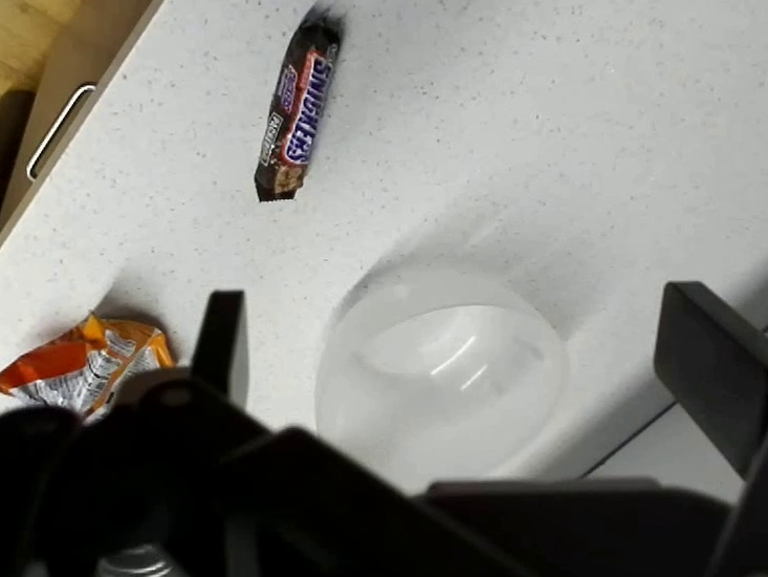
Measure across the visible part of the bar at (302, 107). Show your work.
Physical span ≈ 3.5 cm
Edge pixels: (271, 99), (323, 113)
Span in the image = √((323 - 271)² + (113 - 99)²) = 54 px
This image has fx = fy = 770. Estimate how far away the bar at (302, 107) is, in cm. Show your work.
Distance = focal length · physical span / span in the image = 770 · 3.5 / 54 = 49.9 cm
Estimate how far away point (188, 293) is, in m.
0.583
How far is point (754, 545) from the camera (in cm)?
7.7
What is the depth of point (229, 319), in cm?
14.2
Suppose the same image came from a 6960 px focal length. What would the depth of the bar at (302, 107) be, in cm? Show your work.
Distance = focal length · physical span / span in the image = 6960 · 3.5 / 54 = 451.1 cm
